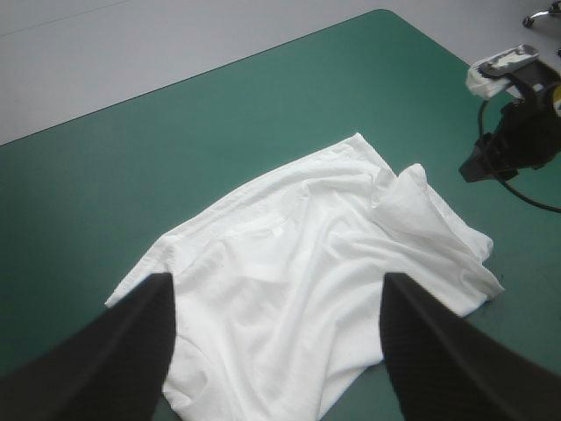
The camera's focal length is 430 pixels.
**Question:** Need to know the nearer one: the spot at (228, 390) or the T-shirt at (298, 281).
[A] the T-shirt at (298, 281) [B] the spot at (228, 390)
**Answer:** [B]

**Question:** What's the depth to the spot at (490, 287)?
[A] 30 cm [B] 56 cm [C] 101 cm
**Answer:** [B]

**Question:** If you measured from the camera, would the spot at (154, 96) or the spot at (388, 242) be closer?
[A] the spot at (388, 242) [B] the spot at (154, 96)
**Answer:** [A]

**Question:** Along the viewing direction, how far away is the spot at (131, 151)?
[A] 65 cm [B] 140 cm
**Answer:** [A]

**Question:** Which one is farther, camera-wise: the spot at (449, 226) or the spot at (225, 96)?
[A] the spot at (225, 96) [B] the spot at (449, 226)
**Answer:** [A]

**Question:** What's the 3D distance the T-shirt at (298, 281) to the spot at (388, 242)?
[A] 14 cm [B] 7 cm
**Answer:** [A]

